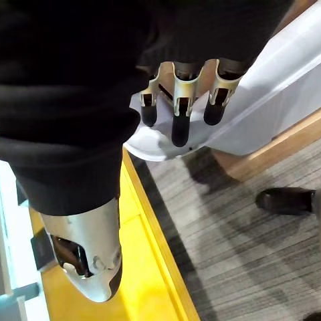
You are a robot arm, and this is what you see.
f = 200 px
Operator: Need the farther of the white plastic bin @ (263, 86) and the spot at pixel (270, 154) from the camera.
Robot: The spot at pixel (270, 154) lies farther out.
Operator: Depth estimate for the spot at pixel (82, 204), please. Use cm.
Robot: Roughly 6.2 centimeters.
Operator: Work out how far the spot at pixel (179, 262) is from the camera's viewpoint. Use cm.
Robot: It's 65.9 centimeters away.
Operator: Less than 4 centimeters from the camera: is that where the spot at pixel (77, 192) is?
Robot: no
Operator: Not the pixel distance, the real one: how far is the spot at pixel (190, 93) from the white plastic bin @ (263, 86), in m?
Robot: ~0.062 meters
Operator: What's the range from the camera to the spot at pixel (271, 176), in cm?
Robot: About 58.1 centimeters from the camera.
